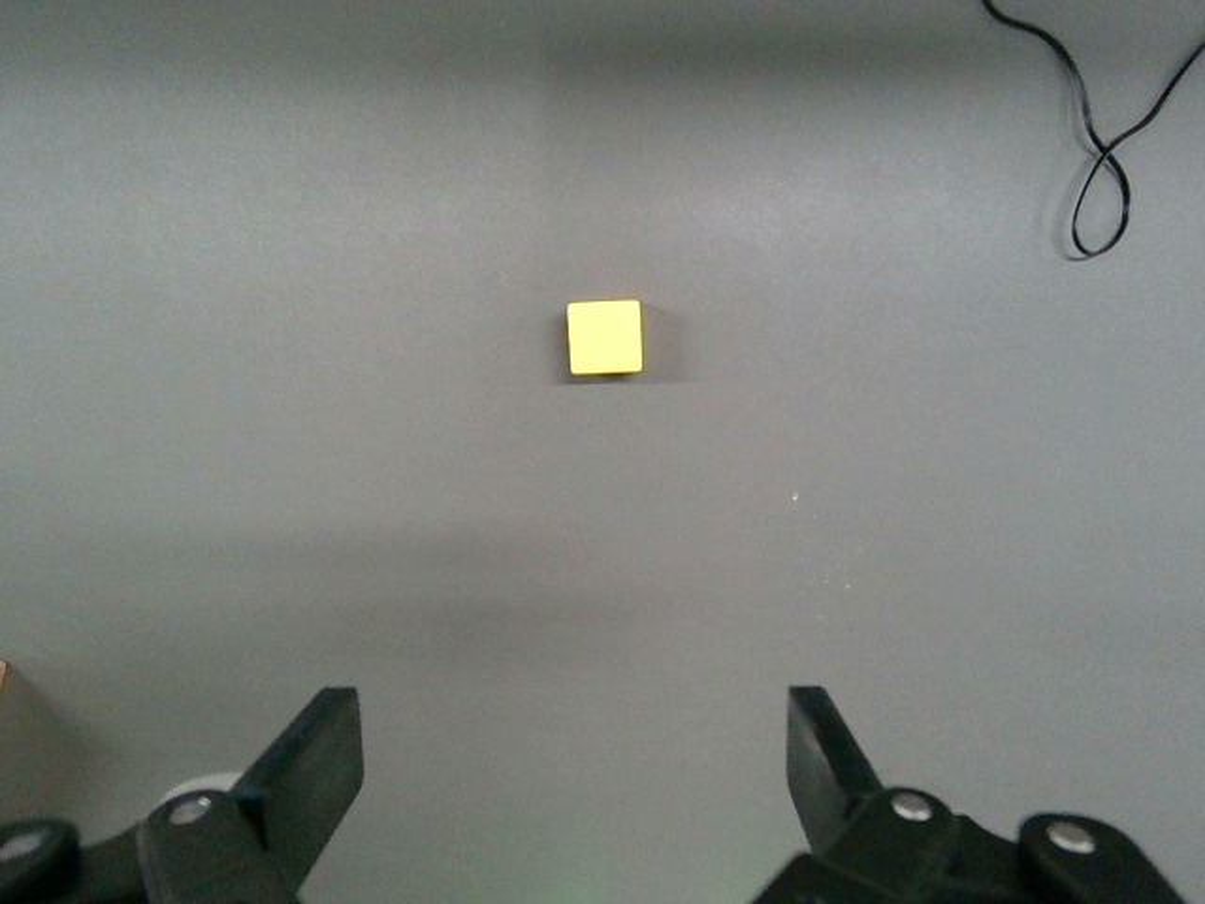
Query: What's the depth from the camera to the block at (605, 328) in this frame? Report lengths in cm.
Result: 50.5
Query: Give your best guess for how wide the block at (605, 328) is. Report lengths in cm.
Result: 5.0
